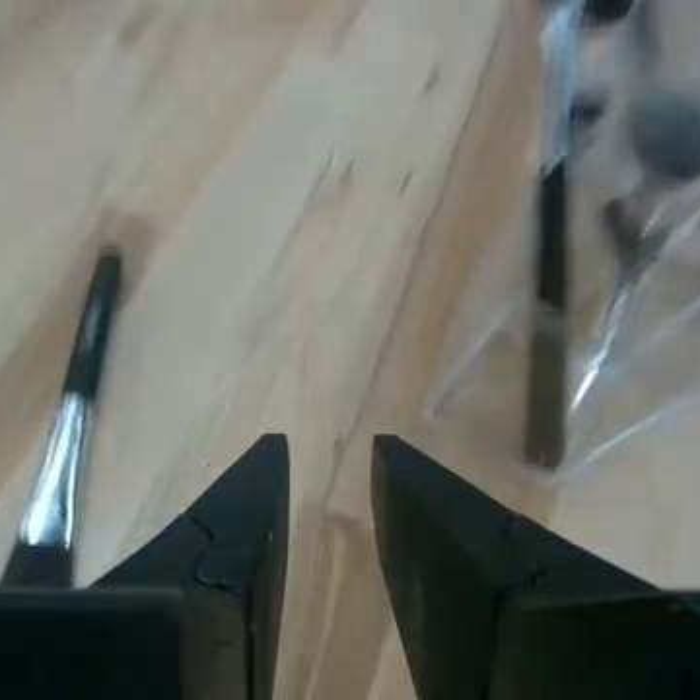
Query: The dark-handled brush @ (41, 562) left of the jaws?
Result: yes
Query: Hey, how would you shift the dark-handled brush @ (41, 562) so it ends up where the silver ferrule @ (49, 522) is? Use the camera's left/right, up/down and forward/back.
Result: 0mm right; 11mm up; 7mm forward
